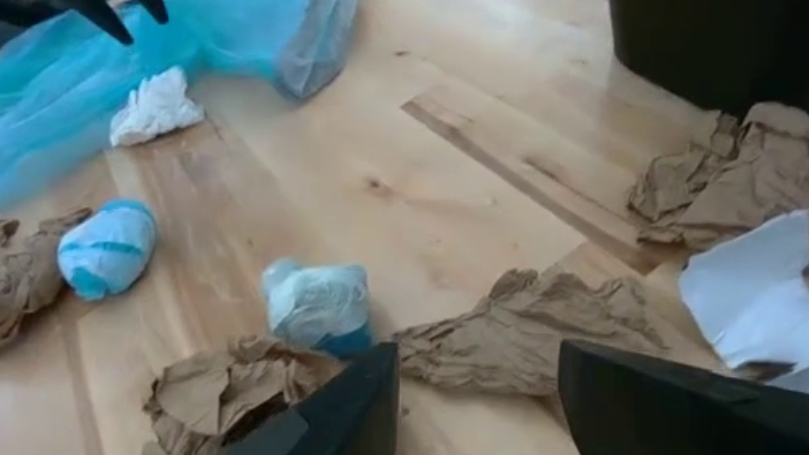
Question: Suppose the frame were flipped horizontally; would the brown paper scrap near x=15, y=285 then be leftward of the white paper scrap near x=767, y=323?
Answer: No

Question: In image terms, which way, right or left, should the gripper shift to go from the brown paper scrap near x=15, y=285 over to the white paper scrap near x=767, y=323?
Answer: Right

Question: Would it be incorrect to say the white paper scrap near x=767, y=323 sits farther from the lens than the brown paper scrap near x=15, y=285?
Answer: Yes

